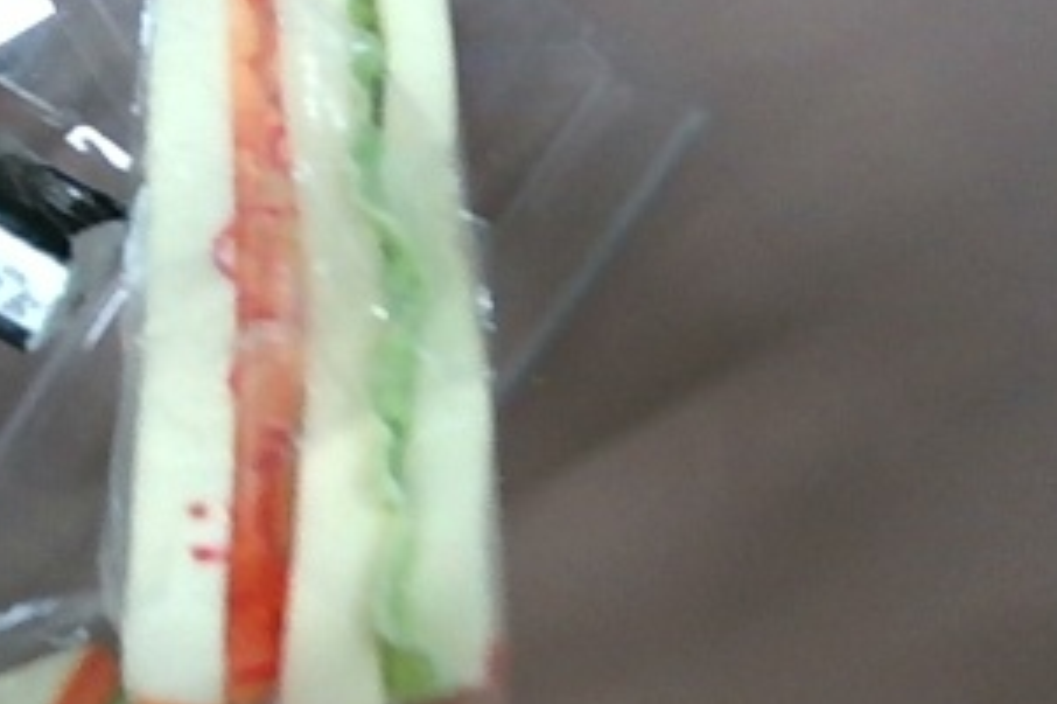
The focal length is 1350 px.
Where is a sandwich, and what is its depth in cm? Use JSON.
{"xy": [306, 607], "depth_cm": 16.7}
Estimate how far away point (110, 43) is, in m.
0.40
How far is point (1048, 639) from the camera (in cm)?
43.6
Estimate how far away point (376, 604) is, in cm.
17.1
